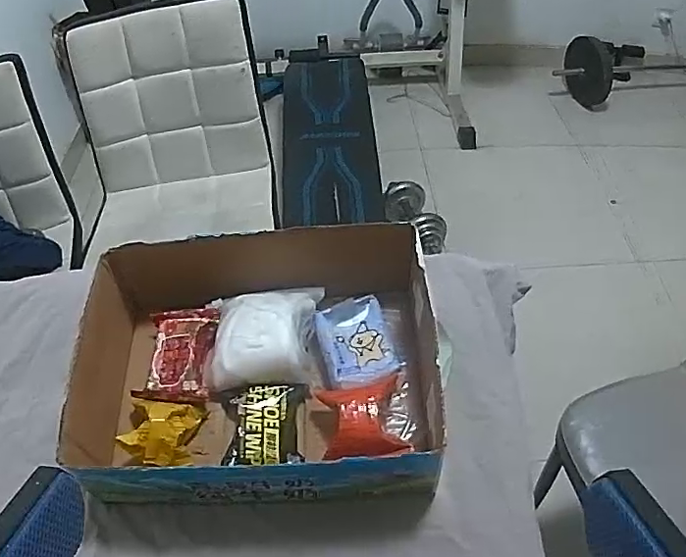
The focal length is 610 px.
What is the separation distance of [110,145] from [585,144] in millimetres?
1668

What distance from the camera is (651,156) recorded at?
2055 millimetres

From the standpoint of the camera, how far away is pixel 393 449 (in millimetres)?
544

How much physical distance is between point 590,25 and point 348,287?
90.31 inches

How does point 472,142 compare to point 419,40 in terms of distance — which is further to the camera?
point 419,40

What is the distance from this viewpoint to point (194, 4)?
111.9cm

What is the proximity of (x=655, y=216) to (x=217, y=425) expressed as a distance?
1.748 metres

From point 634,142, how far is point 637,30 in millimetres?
689

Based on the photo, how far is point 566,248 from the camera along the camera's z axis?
1765 mm

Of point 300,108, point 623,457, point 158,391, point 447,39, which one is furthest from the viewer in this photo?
point 447,39

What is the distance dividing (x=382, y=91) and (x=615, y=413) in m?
1.789

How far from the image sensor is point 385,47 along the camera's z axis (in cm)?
232.3

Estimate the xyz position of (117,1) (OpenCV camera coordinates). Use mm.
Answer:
(-731, -914, 1739)

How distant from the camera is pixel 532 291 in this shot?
1.661 meters

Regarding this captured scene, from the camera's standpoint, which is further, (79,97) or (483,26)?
(483,26)

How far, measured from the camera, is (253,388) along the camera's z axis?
0.609 m

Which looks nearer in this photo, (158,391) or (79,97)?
(158,391)

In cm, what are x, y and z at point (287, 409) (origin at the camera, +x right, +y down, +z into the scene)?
(-5.6, 13.1, 59.5)

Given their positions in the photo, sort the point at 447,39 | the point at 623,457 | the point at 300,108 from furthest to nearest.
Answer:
the point at 447,39 > the point at 300,108 > the point at 623,457

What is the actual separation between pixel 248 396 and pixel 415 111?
1.880 meters

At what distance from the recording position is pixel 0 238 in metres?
1.180

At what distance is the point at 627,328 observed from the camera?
1.556m

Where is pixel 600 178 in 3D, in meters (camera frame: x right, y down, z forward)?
(0.902, -0.354, 1.975)
